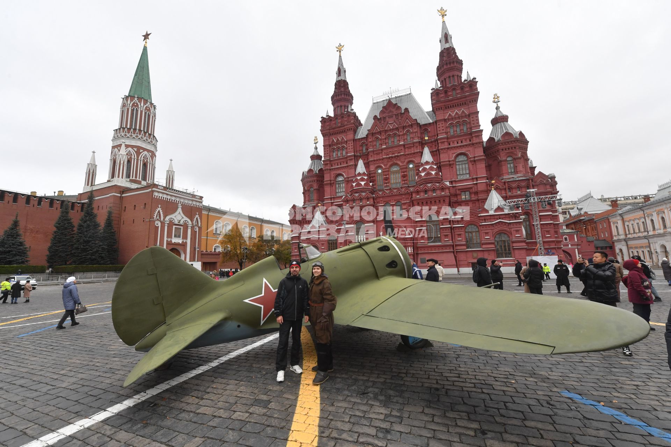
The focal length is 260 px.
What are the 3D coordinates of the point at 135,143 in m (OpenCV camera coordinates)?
(-38.26, -15.34, 49.59)

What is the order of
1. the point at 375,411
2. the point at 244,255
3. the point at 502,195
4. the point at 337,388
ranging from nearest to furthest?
1. the point at 375,411
2. the point at 337,388
3. the point at 502,195
4. the point at 244,255

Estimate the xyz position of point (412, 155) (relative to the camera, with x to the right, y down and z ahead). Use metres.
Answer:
(11.51, -10.20, 38.91)

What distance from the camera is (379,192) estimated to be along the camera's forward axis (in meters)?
37.7

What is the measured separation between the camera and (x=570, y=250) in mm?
33469

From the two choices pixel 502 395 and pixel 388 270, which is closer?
pixel 502 395

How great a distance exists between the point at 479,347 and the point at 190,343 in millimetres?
3841

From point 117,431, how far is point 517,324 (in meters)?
5.01

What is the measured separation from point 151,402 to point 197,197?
1937 inches

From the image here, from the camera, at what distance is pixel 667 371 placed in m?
4.49

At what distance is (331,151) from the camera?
4516cm

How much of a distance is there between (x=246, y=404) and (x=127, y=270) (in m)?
3.25

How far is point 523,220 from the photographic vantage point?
105 feet

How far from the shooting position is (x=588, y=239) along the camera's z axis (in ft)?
161

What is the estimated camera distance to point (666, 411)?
3.31 meters

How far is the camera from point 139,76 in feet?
174

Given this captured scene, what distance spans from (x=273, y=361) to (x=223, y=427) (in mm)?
2349

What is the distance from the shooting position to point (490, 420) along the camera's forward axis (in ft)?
10.5

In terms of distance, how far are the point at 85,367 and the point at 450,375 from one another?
23.7ft

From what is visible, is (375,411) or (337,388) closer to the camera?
(375,411)

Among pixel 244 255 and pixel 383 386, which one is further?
pixel 244 255

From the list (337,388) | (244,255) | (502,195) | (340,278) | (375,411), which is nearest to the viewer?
(375,411)

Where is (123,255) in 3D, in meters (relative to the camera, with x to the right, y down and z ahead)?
(-35.00, 5.27, 42.75)
